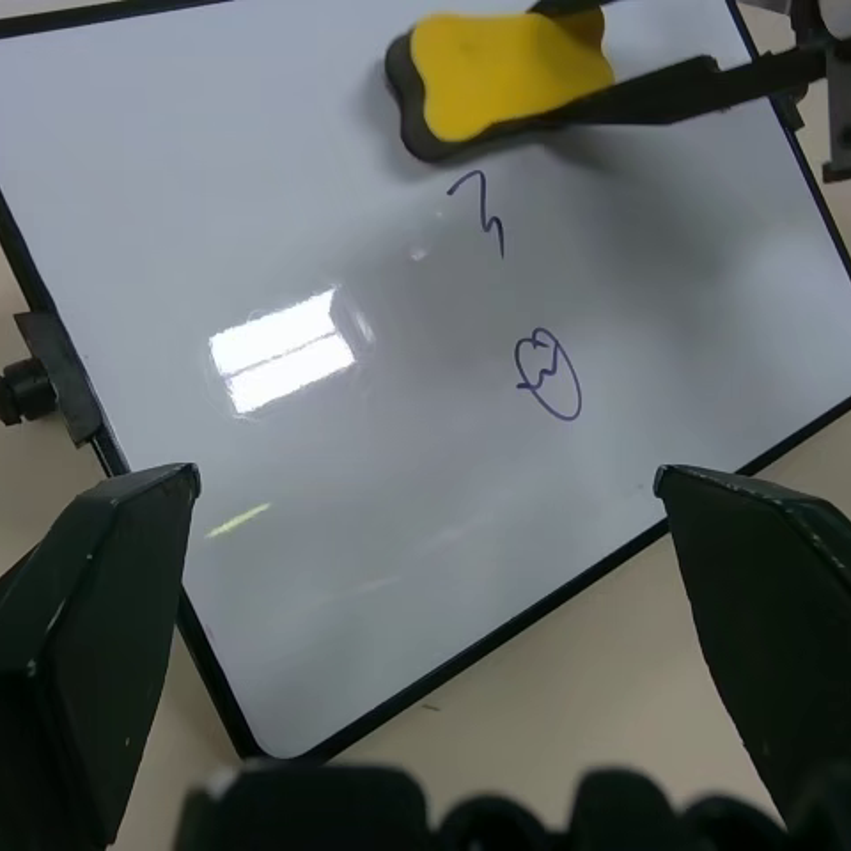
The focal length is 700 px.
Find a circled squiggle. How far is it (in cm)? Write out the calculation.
Pixel: (550, 373)
Edges: (525, 338), (566, 420)
Span in the image = √((566 − 525)² + (420 − 338)²) = 92 px
Real span ≈ 2.8 cm
Distance = focal length × real span / span in the image = 700 × 2.8 / 92 = 21.3 cm
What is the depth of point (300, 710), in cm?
17.0
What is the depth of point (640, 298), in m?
0.230
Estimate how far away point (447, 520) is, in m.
0.192
